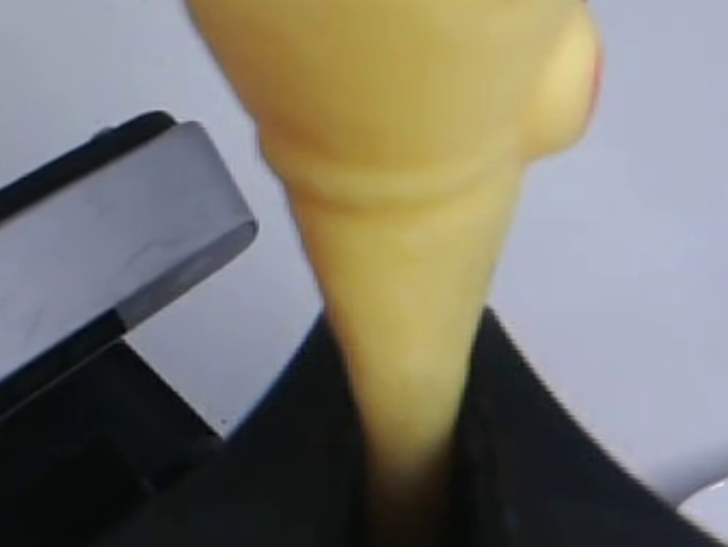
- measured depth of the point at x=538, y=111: 3.6 in
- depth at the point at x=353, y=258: 3.6 in
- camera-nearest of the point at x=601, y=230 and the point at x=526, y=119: the point at x=526, y=119
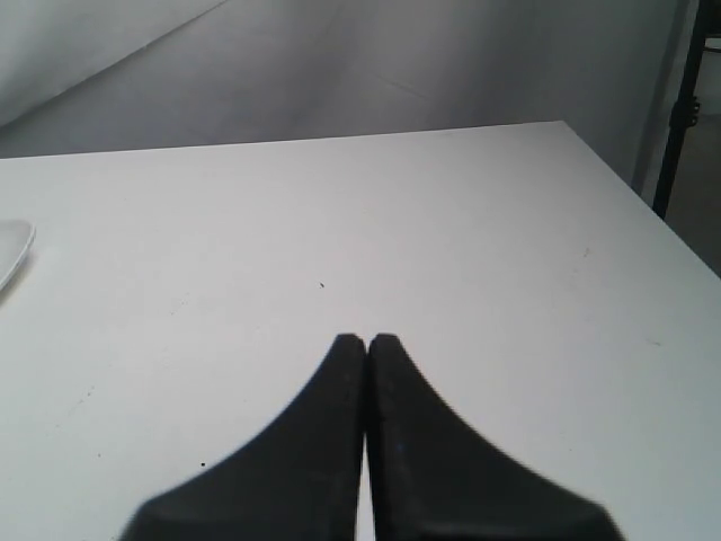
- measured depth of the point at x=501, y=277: 17.3 in
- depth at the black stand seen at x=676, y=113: 33.8 in
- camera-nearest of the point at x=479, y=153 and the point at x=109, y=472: the point at x=109, y=472
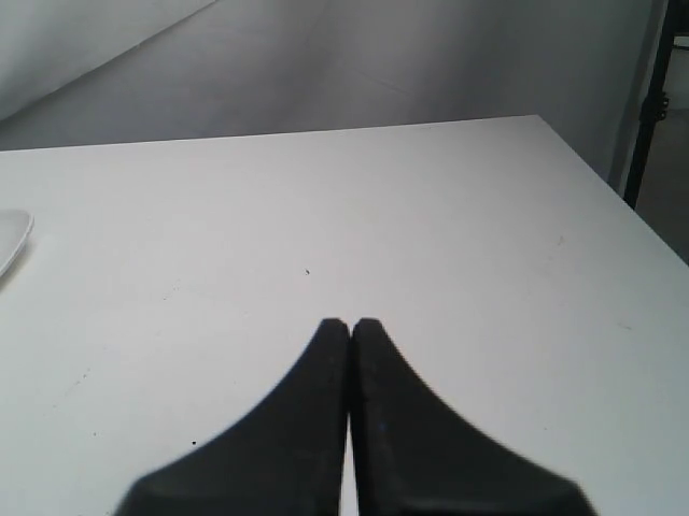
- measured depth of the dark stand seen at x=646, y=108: 33.9 in
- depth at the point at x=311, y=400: 3.1 in
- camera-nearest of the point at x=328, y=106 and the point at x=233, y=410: the point at x=233, y=410
